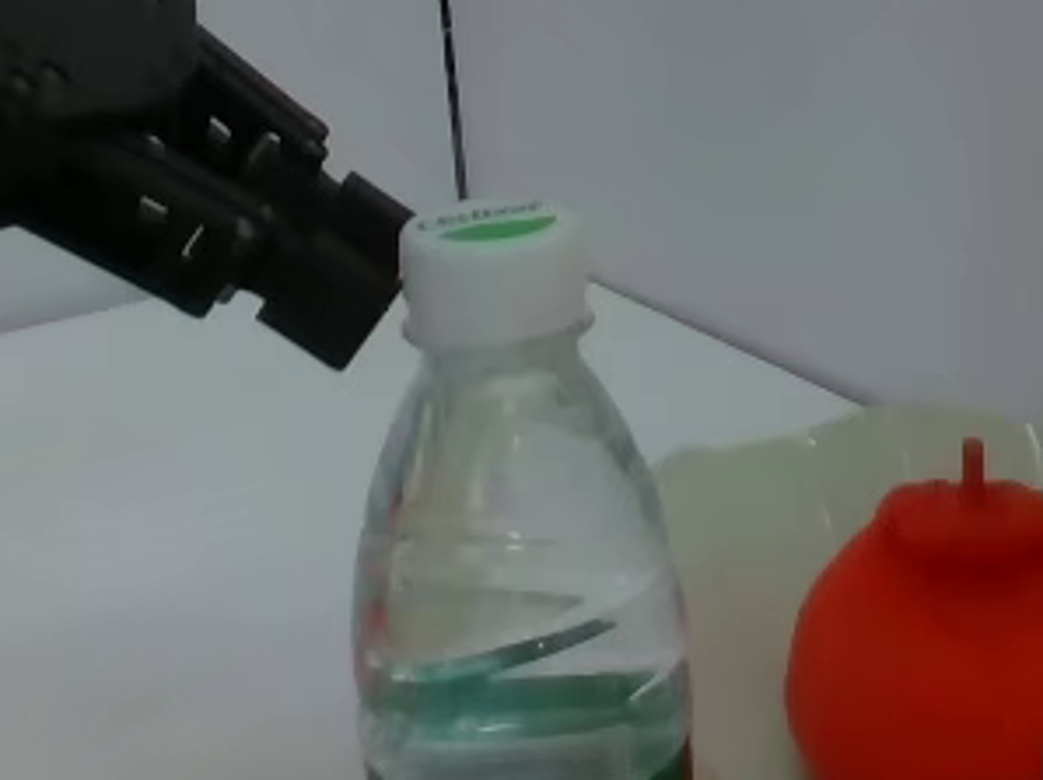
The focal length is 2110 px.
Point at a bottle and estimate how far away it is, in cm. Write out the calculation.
Position in the image: (523, 666)
Edges: (354, 606), (675, 588)
Apparent span = √((675 - 354)² + (606 - 588)²) = 322 px
Physical span ≈ 5.6 cm
Depth = focal length × physical span / apparent span = 2110 × 5.6 / 322 = 36.7 cm
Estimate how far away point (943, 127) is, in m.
0.674
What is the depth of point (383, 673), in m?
0.362
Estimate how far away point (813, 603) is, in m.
0.498
